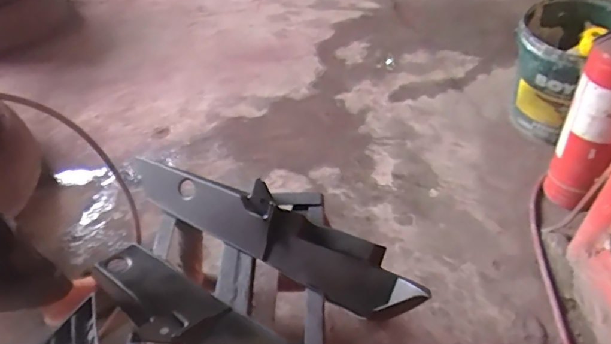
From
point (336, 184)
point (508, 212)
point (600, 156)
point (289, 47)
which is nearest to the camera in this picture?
point (600, 156)

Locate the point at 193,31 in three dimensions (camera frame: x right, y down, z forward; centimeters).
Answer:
(-45.1, -56.7, 190.5)

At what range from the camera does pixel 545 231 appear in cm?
107.5

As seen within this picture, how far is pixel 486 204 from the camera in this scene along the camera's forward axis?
1197 millimetres

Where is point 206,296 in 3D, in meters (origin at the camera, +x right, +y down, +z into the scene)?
(-0.136, 0.171, 0.657)

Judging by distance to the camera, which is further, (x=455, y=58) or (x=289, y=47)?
(x=289, y=47)

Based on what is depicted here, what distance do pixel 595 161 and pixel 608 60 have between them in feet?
0.73

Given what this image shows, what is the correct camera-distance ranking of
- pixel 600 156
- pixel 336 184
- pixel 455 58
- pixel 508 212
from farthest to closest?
pixel 455 58 → pixel 336 184 → pixel 508 212 → pixel 600 156

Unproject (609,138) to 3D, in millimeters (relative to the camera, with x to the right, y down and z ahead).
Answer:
(646, -72, 979)

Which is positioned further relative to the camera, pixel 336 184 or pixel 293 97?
pixel 293 97

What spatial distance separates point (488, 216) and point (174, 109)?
39.61 inches

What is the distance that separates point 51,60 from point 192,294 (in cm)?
149.8

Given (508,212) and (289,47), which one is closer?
(508,212)

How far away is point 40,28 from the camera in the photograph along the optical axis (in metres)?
1.82

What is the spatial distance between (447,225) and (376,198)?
198 millimetres

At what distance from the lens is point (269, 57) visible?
168.5 centimetres

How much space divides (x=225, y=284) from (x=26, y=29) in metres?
1.63

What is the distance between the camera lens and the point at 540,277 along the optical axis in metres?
1.01

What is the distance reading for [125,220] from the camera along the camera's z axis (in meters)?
1.23

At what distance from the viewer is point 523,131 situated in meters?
1.35

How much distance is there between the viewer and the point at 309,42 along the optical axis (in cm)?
175.5

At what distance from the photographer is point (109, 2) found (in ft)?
6.88

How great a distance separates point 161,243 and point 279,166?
2.082 ft
